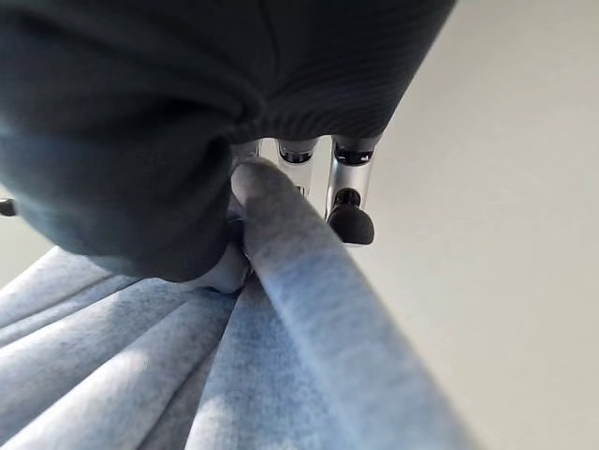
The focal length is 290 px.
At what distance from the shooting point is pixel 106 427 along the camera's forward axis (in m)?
0.068

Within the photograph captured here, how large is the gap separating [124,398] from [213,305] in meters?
0.033

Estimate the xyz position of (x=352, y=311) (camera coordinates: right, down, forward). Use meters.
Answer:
(0.016, 0.017, 0.070)

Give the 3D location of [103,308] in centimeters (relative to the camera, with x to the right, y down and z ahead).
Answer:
(-5.6, 2.1, 9.1)

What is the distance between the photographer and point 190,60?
4.6cm

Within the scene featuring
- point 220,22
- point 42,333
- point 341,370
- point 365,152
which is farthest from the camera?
point 365,152

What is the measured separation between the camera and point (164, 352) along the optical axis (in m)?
0.082

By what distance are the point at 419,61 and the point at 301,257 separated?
0.180ft

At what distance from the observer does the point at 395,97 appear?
7.6cm

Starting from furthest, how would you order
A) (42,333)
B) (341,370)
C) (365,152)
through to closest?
1. (365,152)
2. (42,333)
3. (341,370)

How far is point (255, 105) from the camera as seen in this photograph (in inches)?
2.57

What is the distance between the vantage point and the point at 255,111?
6.7 cm

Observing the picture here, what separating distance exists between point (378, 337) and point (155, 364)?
0.191 ft

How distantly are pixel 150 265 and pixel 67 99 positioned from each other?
39mm

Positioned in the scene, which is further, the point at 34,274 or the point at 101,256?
the point at 34,274

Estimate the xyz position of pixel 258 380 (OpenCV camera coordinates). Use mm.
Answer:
(-7, 36, 75)

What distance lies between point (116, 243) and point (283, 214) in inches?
1.88

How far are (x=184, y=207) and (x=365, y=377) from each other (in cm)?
5.2

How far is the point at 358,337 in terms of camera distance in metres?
0.065

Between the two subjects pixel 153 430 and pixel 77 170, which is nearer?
pixel 77 170

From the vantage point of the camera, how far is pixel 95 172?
50 millimetres

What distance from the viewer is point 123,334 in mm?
87

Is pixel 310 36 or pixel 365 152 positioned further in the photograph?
pixel 365 152
